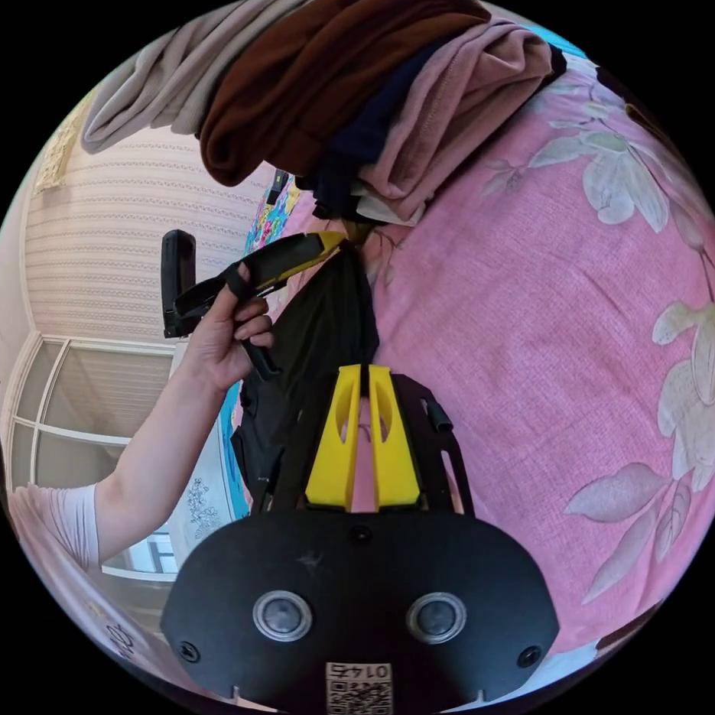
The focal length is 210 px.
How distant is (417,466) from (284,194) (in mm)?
809

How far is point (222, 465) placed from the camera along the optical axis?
113.0cm

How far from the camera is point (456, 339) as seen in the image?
11.4cm

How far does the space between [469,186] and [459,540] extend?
0.18 m

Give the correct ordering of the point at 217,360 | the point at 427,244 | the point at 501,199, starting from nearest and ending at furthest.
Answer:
the point at 501,199, the point at 427,244, the point at 217,360

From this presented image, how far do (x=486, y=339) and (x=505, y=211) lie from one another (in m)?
0.08

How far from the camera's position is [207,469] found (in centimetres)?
106.3

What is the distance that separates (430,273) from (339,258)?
11.1 centimetres

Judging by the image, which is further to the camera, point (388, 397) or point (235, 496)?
point (235, 496)

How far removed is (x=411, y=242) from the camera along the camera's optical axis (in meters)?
0.15

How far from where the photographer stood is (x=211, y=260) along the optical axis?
4.142 ft

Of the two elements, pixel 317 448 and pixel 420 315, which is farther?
pixel 420 315

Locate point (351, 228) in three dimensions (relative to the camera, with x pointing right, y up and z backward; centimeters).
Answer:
(-0.7, 13.9, -20.9)

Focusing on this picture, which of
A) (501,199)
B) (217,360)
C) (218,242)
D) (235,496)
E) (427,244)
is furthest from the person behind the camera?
(218,242)

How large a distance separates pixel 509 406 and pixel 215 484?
154.7 centimetres

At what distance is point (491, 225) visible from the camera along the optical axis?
97 millimetres

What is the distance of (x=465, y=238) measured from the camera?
0.11m

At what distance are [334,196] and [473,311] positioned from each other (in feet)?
0.47

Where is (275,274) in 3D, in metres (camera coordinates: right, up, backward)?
(-0.065, 0.066, -0.158)

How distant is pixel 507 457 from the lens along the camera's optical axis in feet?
0.27

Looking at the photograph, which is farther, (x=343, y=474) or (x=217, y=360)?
(x=217, y=360)

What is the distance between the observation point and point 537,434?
73 millimetres

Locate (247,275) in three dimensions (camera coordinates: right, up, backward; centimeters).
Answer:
(-8.6, 6.4, -14.9)
